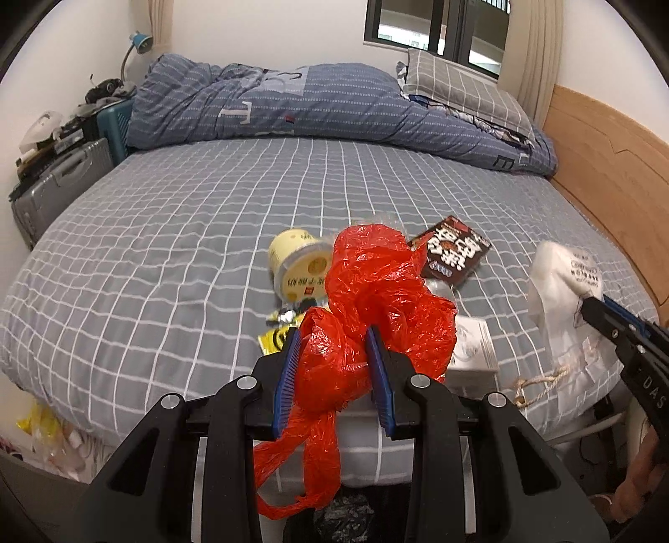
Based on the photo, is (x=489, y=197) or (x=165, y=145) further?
(x=165, y=145)

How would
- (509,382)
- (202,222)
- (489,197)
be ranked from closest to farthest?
(509,382) < (202,222) < (489,197)

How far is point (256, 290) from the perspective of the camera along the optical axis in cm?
31.2

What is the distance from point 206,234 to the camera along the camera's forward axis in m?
0.385

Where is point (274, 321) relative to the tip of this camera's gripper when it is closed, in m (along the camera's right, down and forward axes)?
(-0.066, 0.019, 0.155)

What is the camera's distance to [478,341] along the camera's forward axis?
0.234 meters

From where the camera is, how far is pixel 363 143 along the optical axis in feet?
2.828

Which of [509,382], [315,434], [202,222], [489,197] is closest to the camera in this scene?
[315,434]

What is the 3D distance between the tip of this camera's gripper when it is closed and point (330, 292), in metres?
0.028

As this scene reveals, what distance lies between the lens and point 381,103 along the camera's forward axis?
29.57 inches

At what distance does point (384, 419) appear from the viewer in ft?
0.220

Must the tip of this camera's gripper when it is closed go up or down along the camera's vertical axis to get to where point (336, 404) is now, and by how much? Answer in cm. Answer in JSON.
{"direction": "down", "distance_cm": 1.9}

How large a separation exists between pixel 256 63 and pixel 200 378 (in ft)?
4.212

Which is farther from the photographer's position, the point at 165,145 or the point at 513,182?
the point at 513,182

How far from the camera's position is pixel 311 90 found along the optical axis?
2.380 ft

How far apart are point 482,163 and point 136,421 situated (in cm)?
124.6

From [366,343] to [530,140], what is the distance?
1.284 meters

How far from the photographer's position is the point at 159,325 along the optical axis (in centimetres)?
25.2

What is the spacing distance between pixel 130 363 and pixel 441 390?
304 mm

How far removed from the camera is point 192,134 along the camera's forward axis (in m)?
0.768

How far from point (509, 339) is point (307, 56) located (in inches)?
51.25

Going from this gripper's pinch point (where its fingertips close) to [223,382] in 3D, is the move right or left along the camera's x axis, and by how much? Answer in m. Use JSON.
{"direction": "left", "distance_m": 0.106}

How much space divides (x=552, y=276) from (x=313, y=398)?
16.0 cm

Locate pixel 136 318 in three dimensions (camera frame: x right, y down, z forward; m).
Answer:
(-0.245, 0.055, 0.251)

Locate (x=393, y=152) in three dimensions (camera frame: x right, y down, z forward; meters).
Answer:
(0.217, -0.436, 0.827)

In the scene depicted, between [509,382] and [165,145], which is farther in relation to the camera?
[165,145]

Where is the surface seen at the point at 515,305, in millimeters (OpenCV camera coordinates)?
(291, 49, 332)
